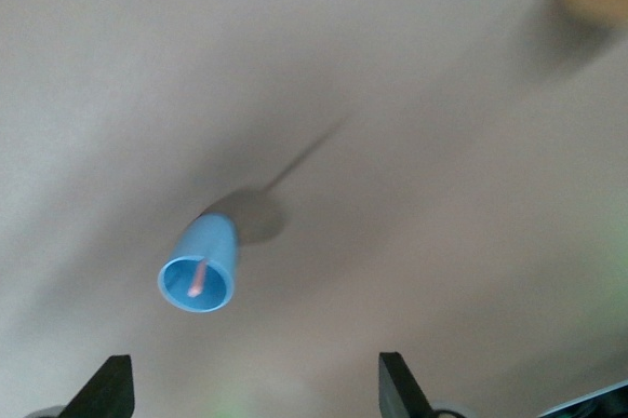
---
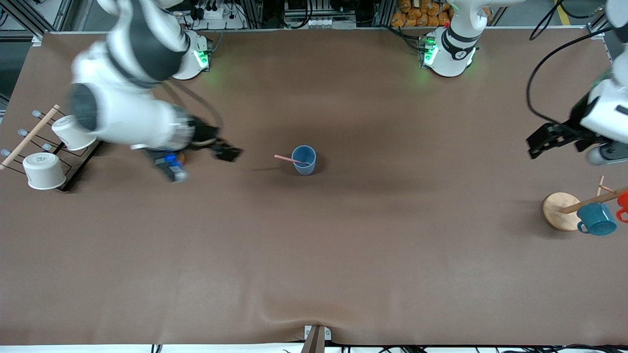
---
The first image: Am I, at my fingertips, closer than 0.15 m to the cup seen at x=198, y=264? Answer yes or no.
no
